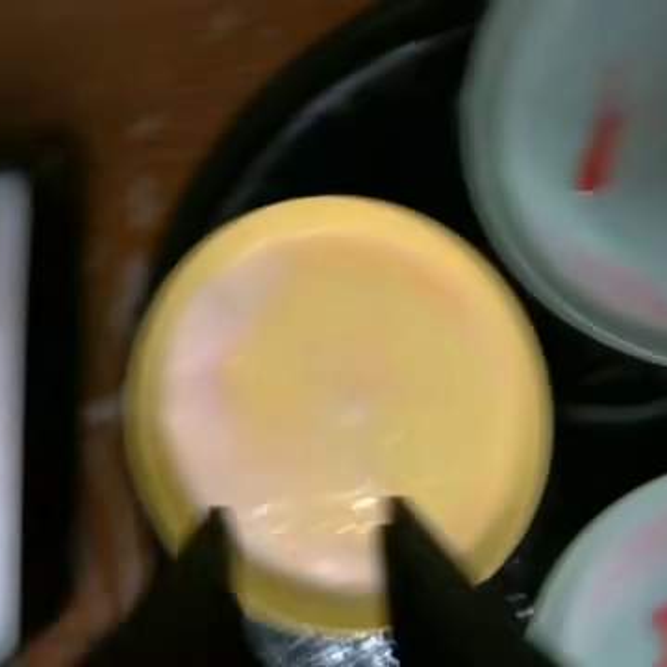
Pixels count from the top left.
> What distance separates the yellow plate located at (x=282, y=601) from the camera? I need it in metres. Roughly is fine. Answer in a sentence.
Its depth is about 0.26 m.
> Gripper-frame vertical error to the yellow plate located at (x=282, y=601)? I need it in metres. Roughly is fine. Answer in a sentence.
Shift 0.15 m down.
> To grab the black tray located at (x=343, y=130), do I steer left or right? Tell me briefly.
Hmm, right.
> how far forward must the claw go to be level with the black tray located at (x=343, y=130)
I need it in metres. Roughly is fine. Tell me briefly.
Still 0.21 m.
